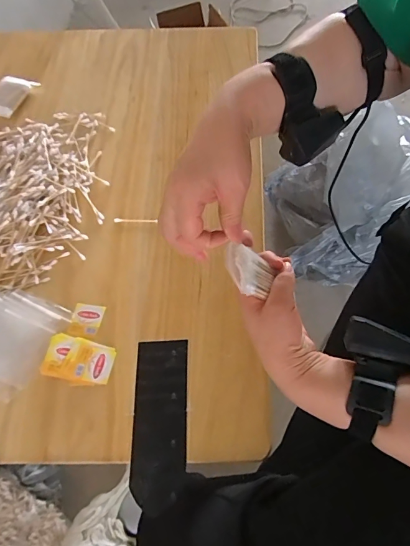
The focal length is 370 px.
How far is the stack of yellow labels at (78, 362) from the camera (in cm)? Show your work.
Endpoints: (46, 351), (111, 371)
True span ≈ 8.3 cm
Span in the image = √((111 − 46)² + (371 − 351)²) = 68 px
Distance from the camera = focal length × true span ÷ span in the image = 370 × 8.3 ÷ 68 = 45.2 cm
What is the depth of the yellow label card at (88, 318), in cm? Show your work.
Endpoints: (91, 304), (81, 336)
True span ≈ 4.3 cm
Span in the image = √((91 − 81)² + (336 − 304)²) = 34 px
Distance from the camera = focal length × true span ÷ span in the image = 370 × 4.3 ÷ 34 = 46.8 cm
